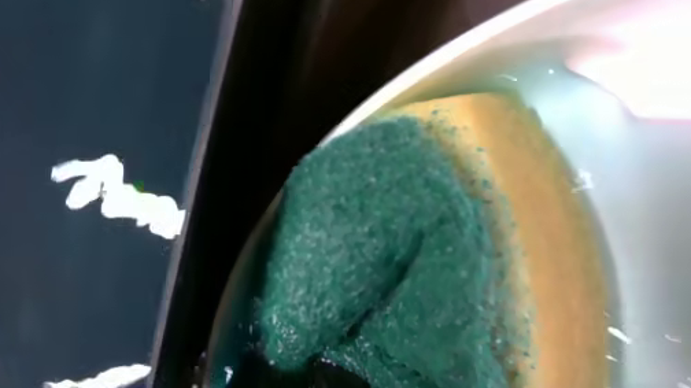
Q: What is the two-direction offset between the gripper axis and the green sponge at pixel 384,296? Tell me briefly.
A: Roughly 1.7 centimetres right and 1.8 centimetres up.
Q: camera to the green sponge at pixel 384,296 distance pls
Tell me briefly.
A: Somewhere near 8.4 centimetres.
